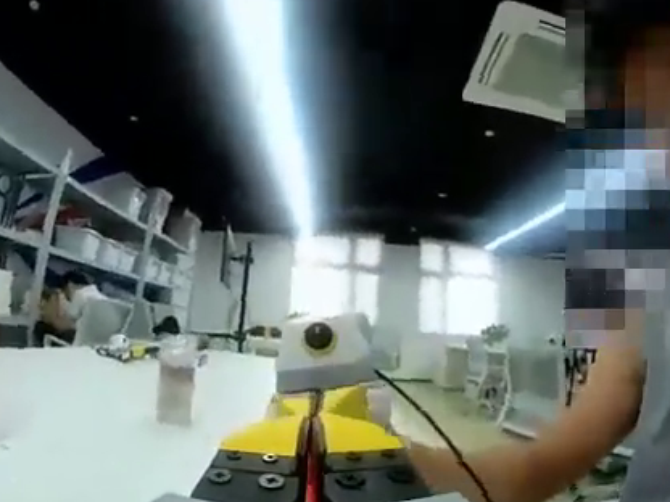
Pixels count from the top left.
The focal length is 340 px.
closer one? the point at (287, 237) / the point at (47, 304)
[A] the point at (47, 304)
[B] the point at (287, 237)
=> A
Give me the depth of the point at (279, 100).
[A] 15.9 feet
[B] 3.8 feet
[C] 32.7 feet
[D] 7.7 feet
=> D
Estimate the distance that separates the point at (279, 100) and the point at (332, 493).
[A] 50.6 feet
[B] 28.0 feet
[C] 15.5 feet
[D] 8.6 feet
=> D
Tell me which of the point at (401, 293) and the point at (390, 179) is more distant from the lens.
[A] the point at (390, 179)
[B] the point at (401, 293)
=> B
